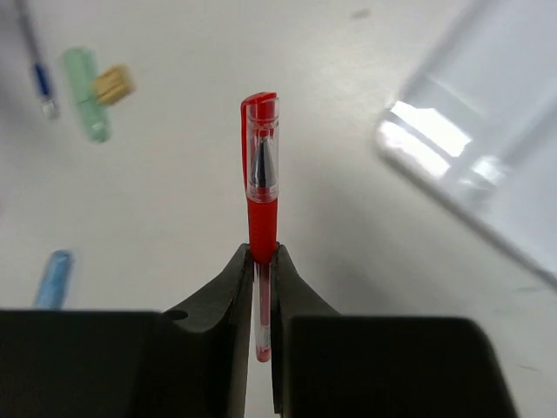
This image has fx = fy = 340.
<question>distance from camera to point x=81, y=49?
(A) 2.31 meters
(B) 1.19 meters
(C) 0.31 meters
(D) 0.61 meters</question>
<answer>C</answer>
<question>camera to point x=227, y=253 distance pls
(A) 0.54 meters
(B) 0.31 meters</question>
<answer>B</answer>
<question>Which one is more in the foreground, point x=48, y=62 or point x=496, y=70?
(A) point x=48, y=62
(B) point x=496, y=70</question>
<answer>B</answer>
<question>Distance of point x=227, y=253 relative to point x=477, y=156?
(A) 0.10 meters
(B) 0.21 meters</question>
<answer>B</answer>
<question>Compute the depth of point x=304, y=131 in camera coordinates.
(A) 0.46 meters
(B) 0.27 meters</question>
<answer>B</answer>
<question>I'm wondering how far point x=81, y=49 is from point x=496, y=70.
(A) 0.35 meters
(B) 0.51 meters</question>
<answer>A</answer>
